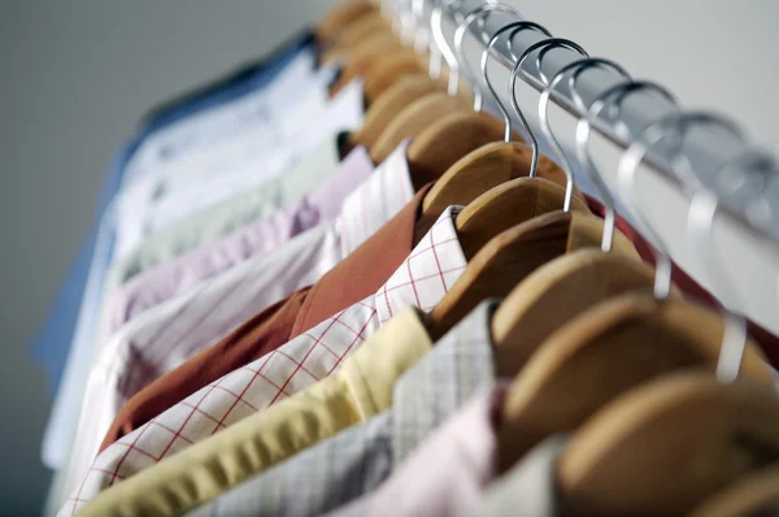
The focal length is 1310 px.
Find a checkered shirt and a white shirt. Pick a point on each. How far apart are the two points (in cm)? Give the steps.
Checkered shirt: pixel (227, 305), depth ≈ 83.9 cm
White shirt: pixel (281, 366), depth ≈ 70.3 cm
Offset in the image plane ≈ 5.3 cm
Depth offset = 83.9 - 70.3 = 13.6 cm
Distance = sqrt(offset in the image plane^2 + depth offset^2) = sqrt(5.3^2 + 13.6^2) = 14.6 cm
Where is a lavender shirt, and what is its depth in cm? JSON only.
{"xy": [238, 246], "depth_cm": 90.7}
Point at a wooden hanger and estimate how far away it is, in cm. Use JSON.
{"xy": [609, 364], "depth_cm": 57.2}
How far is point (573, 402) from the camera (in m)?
0.57
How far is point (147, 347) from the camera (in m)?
0.82
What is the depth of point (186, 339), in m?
0.83
